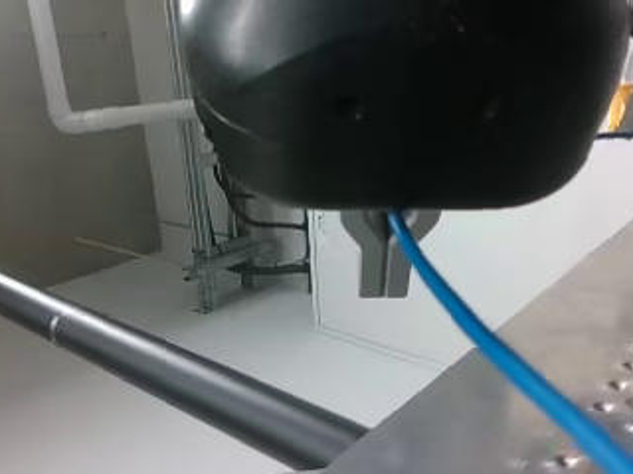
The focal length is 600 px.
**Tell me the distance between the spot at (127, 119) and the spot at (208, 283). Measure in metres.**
Approximately 0.600 metres.

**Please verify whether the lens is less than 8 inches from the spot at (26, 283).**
No.

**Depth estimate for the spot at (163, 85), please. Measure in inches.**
I'd estimate 94.7 inches.

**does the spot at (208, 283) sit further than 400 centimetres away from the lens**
No.

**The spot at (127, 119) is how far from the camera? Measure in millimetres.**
Around 1607 millimetres.

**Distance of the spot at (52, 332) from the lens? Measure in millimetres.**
It's about 386 millimetres away.

